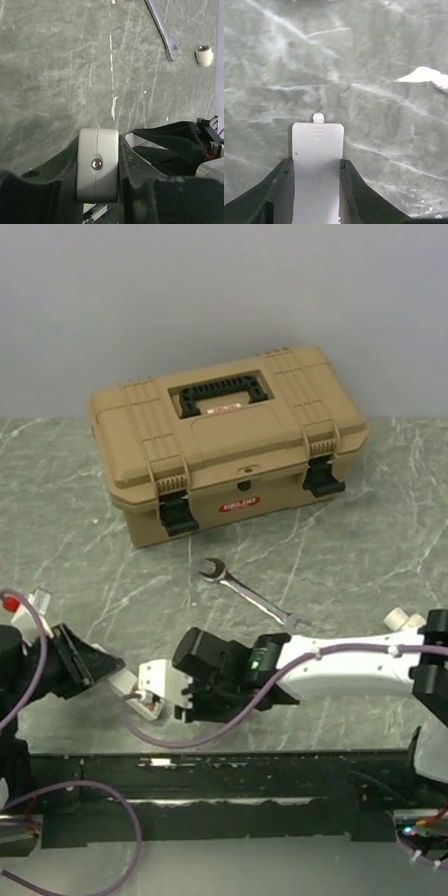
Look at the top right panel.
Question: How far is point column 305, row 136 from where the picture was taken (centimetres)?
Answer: Its depth is about 14.5 centimetres.

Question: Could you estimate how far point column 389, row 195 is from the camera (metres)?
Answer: It's roughly 0.165 metres from the lens.

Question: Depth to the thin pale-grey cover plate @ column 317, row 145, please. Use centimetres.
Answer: Somewhere near 14.7 centimetres.

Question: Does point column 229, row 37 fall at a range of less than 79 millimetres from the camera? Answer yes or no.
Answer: no

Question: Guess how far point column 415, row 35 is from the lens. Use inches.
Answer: 5.3 inches or so.

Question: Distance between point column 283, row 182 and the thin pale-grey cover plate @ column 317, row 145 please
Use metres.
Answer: 0.041 metres

